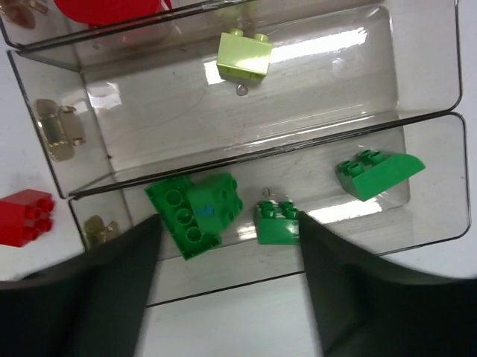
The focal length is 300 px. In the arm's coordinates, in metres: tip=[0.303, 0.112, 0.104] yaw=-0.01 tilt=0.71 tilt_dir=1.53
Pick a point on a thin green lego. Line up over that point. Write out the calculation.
Thin green lego: at (365, 178)
Spot straight below the gripper: (231, 194)
Gap right in the picture ~ 0.090 m
Gap up in the picture ~ 0.012 m
Picture right, in the arm's axes = (cos(yaw), sin(yaw)) = (cos(-0.01), sin(-0.01)) = (1.000, -0.010)
Picture up, in the arm's axes = (-sin(yaw), cos(yaw)) = (0.010, 1.000)
Move = gap right * picture right + gap up * picture up = 0.090 * (1.000, -0.010) + 0.012 * (0.010, 1.000) = (0.090, 0.011) m
Target = tip + move = (0.303, 0.112) + (0.090, 0.011) = (0.393, 0.123) m
Length of the move = sqrt(0.090**2 + 0.011**2) = 0.091 m
Lined up to begin with (within 0.02 m)? 0.091 >= 0.02, so no
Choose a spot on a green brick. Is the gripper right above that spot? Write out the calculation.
Green brick: at (216, 204)
Spot straight below the gripper: (231, 194)
Gap right in the picture ~ -0.010 m
Gap up in the picture ~ -0.004 m
Picture right, in the arm's axes = (cos(yaw), sin(yaw)) = (cos(-0.01), sin(-0.01)) = (1.000, -0.010)
Picture up, in the arm's axes = (-sin(yaw), cos(yaw)) = (0.010, 1.000)
Move = gap right * picture right + gap up * picture up = -0.010 * (1.000, -0.010) + (-0.004) * (0.010, 1.000) = (-0.010, -0.004) m
Target = tip + move = (0.303, 0.112) + (-0.010, -0.004) = (0.293, 0.108) m
Length of the move = sqrt((-0.010)**2 + (-0.004)**2) = 0.011 m
Lined up (within 0.02 m)? 0.011 < 0.02, so yes
